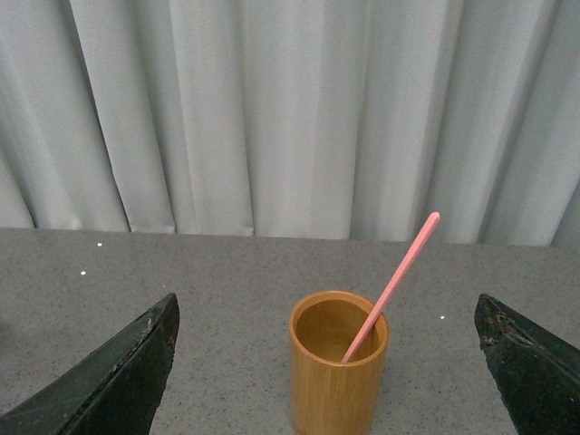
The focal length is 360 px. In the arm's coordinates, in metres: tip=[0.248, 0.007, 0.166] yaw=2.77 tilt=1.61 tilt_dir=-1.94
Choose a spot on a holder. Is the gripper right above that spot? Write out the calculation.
Holder: pixel (337, 374)
Spot straight below the gripper: below the image
Offset right in the image: about 0.022 m
Offset up in the image: about 0.108 m
Image right, in the arm's axes = (cos(yaw), sin(yaw)) = (cos(2.77), sin(2.77)) = (-0.932, 0.363)
Image up, in the arm's axes = (-sin(yaw), cos(yaw)) = (-0.363, -0.932)
Move = offset right * image right + offset up * image up = 0.022 * (-0.932, 0.363) + 0.108 * (-0.363, -0.932) = (-0.060, -0.093) m
Target = tip + move = (0.248, 0.007) + (-0.060, -0.093) = (0.188, -0.086) m
Length of the move = sqrt((-0.060)^2 + (-0.093)^2) = 0.111 m
Lined up (within 0.02 m)? 0.111 >= 0.02, so no
